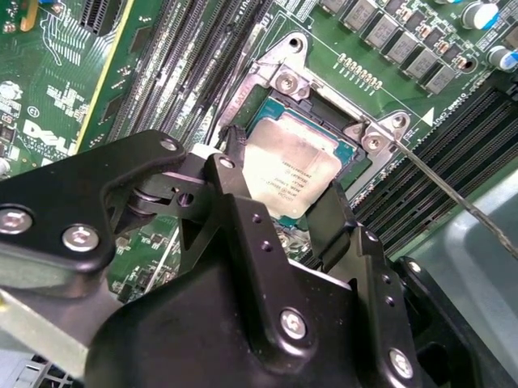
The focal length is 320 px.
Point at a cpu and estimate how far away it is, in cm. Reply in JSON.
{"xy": [295, 166], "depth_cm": 14.6}
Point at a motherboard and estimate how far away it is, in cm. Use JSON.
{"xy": [48, 81], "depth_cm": 13.7}
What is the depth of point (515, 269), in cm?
13.3
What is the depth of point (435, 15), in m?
0.117
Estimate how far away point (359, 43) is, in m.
0.124
